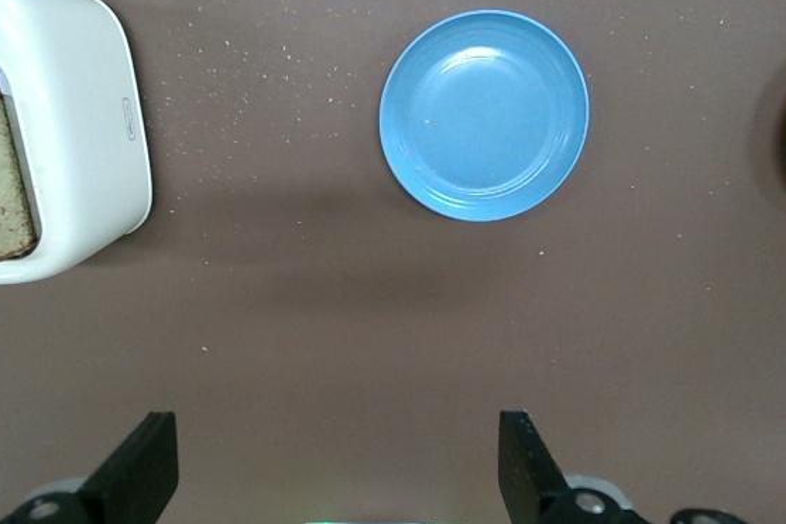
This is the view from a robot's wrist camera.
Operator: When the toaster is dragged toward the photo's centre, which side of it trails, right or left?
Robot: left
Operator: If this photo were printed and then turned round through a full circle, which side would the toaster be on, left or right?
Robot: left
